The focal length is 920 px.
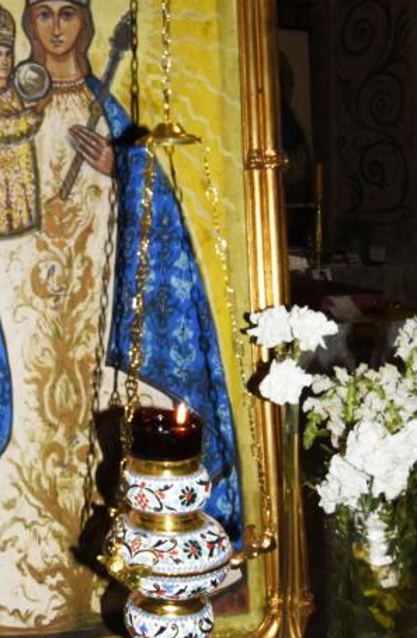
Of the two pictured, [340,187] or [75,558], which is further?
[340,187]

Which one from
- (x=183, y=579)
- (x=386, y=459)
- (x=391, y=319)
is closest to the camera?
(x=183, y=579)

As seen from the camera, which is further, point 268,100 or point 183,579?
point 268,100

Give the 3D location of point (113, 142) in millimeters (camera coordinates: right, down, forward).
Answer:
(-166, -305, 1594)

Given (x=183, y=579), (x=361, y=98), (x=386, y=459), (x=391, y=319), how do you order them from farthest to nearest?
(x=361, y=98), (x=391, y=319), (x=386, y=459), (x=183, y=579)

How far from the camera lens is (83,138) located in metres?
1.57

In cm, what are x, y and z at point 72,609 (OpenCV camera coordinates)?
(-23, 49, 153)

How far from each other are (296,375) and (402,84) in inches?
299

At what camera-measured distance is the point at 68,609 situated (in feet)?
5.01

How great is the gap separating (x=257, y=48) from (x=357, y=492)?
79 centimetres

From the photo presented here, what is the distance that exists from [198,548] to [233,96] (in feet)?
2.71

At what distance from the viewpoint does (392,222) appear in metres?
8.57

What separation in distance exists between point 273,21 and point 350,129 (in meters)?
7.34

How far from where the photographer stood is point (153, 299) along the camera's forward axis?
5.27ft

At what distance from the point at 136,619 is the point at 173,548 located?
0.13 m

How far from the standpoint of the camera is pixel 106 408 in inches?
62.1

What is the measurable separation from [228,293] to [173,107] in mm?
341

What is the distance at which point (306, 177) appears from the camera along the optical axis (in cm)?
895

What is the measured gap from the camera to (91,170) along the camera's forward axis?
158 cm

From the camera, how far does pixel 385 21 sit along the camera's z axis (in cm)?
857

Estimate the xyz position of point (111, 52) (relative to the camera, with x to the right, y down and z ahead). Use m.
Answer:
(-0.17, -0.46, 1.59)

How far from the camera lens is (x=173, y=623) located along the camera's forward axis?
1239 millimetres

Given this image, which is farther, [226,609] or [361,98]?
[361,98]
